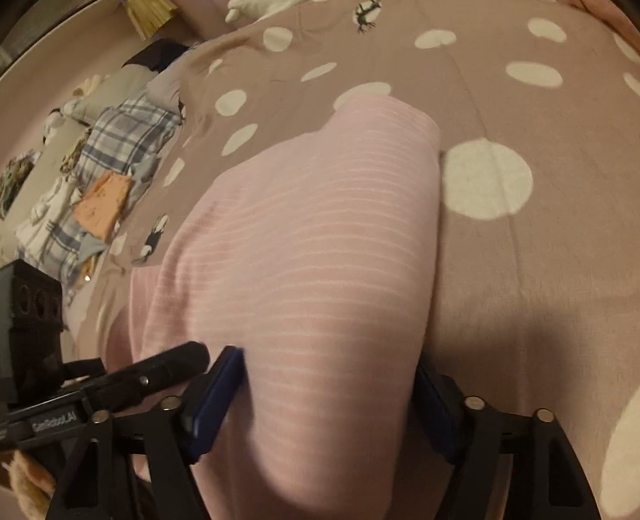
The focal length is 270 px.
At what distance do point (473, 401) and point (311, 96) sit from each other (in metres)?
0.381

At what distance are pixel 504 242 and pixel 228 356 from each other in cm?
13.5

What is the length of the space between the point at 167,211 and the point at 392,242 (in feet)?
1.259

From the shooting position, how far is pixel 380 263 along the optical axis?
0.084 m

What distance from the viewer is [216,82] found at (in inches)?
18.69

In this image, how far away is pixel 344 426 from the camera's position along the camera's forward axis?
63 mm

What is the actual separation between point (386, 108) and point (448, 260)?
0.293 ft

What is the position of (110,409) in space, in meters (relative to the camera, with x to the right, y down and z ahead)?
(-0.091, 0.061, 0.074)

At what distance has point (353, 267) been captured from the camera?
0.083 metres

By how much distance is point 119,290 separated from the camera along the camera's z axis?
0.321 m

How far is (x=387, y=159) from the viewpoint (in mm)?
112

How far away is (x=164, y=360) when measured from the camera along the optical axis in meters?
0.110

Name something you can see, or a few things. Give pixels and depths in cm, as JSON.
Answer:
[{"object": "mauve blanket", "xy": [541, 265], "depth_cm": 9.2}, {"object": "plaid garment", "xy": [121, 134], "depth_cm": 65.7}]

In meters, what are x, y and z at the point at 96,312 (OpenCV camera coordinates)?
(-0.404, 0.085, 0.351)

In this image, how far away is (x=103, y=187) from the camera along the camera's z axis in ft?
1.941

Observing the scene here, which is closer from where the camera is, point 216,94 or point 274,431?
point 274,431

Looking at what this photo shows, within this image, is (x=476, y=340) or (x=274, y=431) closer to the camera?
(x=274, y=431)

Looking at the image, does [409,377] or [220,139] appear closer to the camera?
[409,377]
